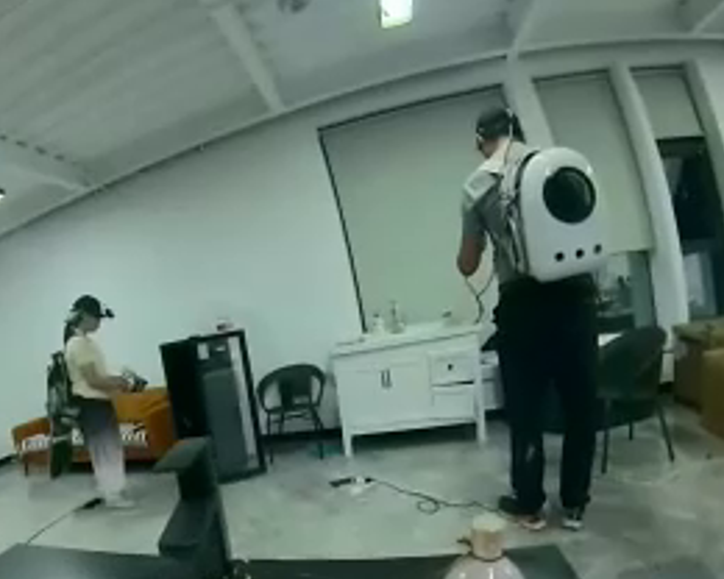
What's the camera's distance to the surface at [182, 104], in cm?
It's roughly 306.3cm from the lens.
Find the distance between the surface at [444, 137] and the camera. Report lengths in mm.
Around 3683mm.
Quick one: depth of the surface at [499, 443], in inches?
Around 112.5in.
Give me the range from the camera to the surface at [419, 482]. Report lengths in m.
Somewhere near 2.366m.
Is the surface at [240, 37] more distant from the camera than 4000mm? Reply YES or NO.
NO.
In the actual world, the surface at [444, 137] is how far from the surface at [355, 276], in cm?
Approximately 134.2cm.
